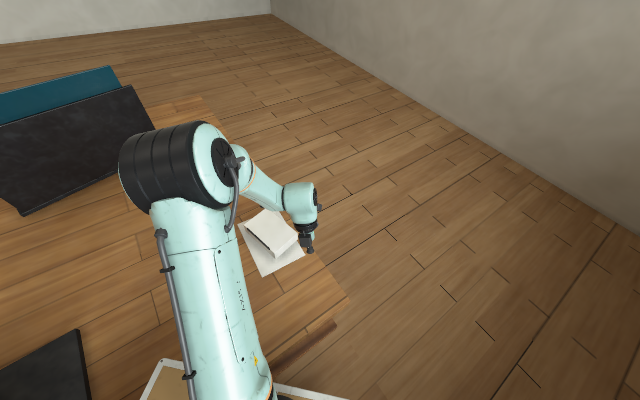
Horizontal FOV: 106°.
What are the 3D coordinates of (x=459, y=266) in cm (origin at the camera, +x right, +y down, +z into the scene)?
(104.4, 49.8, 181.2)

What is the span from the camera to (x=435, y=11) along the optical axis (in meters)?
2.679

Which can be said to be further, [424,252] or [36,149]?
[424,252]

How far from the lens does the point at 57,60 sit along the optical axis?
3385 mm

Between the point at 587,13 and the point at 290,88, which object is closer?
the point at 587,13

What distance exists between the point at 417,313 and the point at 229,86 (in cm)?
336.9

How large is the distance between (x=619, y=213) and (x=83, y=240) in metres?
3.759

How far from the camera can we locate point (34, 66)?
324.0cm

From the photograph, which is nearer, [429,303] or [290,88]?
[429,303]

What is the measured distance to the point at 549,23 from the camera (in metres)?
2.019

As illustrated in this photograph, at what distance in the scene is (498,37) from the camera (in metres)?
2.328

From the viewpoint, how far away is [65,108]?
887 millimetres

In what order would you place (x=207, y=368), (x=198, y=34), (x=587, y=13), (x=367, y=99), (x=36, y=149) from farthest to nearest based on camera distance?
(x=198, y=34), (x=367, y=99), (x=587, y=13), (x=36, y=149), (x=207, y=368)

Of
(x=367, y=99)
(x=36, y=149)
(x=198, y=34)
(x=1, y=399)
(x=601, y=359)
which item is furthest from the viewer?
(x=198, y=34)

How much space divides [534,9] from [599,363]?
2678mm

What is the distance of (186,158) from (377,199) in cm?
204.2

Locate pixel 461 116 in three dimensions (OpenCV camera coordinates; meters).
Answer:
(1.706, -1.007, 2.918)

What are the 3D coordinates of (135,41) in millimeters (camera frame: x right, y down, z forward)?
(-3017, -2592, 3958)

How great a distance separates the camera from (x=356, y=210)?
2078 mm

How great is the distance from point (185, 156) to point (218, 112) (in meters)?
2.997

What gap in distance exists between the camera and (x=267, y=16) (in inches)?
205.61

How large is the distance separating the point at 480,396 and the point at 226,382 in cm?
170.0

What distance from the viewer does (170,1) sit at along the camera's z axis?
4321 mm
